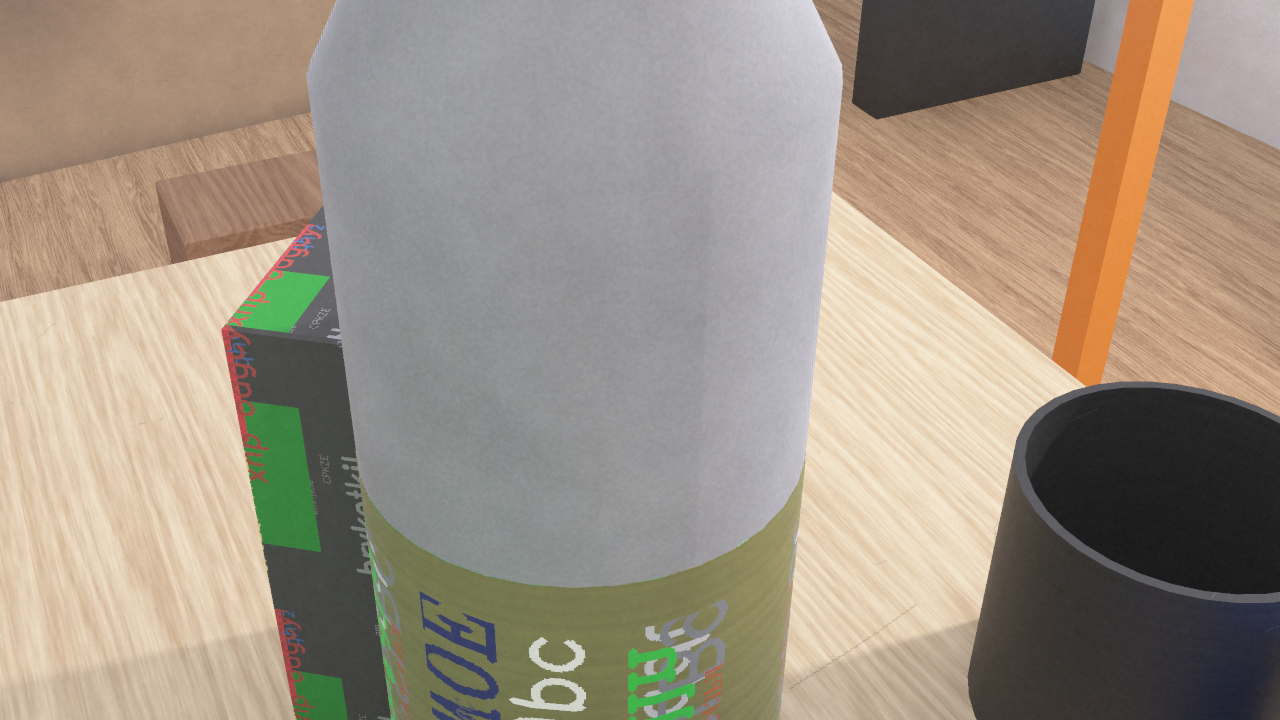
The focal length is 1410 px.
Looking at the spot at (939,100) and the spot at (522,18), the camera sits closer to the spot at (522,18).
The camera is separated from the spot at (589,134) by 19.7 centimeters.
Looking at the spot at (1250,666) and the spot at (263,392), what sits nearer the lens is the spot at (263,392).
